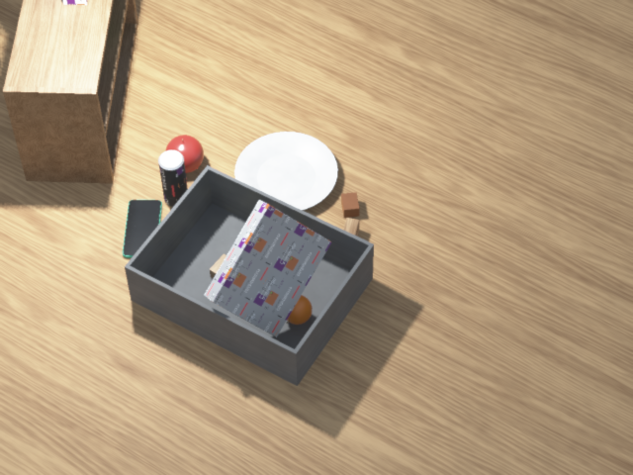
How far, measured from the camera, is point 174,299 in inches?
120.58

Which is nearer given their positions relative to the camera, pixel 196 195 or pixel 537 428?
pixel 537 428

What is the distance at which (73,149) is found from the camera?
3.268m

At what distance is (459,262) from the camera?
3.221 meters

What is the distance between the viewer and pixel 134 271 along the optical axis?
307.1 centimetres

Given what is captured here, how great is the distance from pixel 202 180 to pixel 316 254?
32.7cm

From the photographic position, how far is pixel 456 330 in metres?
3.123

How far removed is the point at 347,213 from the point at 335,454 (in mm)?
567

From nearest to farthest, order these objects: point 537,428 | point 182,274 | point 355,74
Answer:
1. point 537,428
2. point 182,274
3. point 355,74

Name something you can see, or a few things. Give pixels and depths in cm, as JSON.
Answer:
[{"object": "box", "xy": [267, 268], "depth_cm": 302.1}, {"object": "can", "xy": [172, 176], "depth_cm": 322.7}]

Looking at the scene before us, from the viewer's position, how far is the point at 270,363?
3041mm

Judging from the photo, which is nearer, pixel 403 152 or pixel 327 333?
pixel 327 333

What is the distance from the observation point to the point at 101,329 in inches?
123.41

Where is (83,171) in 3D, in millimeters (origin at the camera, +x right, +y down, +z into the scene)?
(-501, -141, 3327)

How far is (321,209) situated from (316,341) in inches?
14.98

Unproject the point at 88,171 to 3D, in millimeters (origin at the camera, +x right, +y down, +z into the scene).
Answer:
(-490, -141, 3326)

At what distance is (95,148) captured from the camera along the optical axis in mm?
3262

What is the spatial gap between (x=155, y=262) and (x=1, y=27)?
817 millimetres
